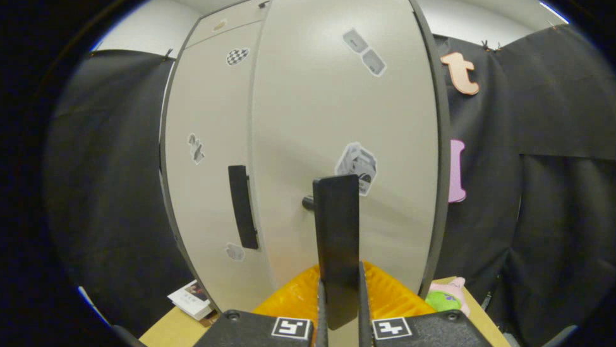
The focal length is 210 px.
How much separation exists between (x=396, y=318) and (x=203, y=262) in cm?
43.8

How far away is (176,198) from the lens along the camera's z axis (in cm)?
35.0

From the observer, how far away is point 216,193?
12.73 inches

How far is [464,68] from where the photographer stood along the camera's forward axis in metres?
0.646

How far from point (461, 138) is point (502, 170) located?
0.318 meters

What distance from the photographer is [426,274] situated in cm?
25.7

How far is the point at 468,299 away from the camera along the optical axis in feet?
1.314

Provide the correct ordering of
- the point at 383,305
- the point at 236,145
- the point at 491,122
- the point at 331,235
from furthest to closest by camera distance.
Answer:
the point at 491,122
the point at 236,145
the point at 331,235
the point at 383,305

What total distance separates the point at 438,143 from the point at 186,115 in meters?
0.431

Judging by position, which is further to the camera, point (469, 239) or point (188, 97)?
point (469, 239)

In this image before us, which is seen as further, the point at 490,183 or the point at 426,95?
the point at 490,183

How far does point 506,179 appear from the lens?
0.640 m

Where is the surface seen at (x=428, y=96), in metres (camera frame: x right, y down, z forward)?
(0.160, -0.126, 0.225)

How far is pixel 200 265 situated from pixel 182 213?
0.143 meters

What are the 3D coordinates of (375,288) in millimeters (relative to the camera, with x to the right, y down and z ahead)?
(35, 73, 91)

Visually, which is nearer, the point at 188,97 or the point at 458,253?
the point at 188,97

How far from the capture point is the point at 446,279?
0.673 metres

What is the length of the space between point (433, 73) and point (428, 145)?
0.128 m

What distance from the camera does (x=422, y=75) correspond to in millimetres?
220

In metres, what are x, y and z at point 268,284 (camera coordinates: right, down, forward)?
(-0.086, 0.238, 0.334)

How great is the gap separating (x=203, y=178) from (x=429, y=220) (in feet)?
1.237

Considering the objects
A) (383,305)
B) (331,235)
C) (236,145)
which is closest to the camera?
(383,305)

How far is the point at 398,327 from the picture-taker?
0.162 feet
